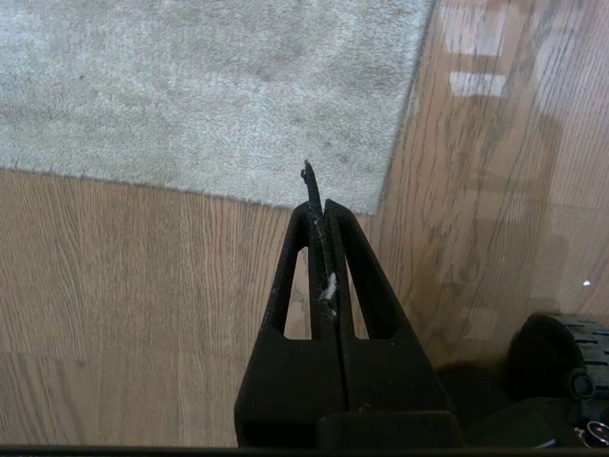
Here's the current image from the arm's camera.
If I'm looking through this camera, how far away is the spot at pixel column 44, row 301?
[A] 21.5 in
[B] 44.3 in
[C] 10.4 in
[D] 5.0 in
[A] 21.5 in

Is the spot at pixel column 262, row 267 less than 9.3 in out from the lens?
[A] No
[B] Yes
[A] No

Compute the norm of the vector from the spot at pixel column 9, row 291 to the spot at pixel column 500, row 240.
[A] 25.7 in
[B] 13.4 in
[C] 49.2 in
[A] 25.7 in

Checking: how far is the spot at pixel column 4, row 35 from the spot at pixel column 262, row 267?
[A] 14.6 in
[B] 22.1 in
[A] 14.6 in

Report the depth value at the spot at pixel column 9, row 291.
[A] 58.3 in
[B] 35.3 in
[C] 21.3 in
[C] 21.3 in

